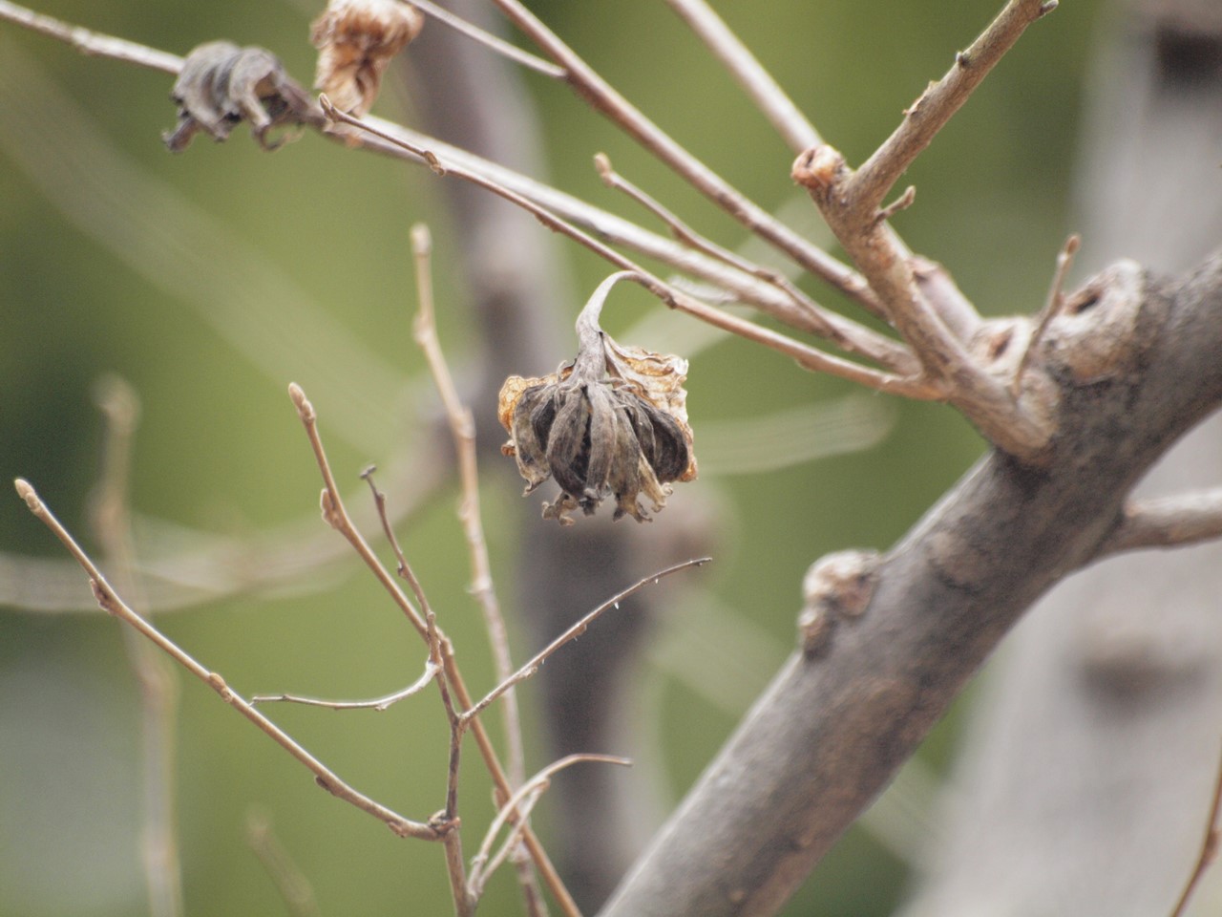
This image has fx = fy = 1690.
Width across the thin twig seen at [671, 292], please.
=> 2mm
width of the dry stem seen at [215, 680]?
=> 2mm
How long is the dry stem seen at [215, 680] please?
=> 74mm
Guess the length of the thin twig seen at [671, 292].
=> 91mm
Does the dried seed pod seen at [601, 423] fit in 49mm of space side to side?
=> yes
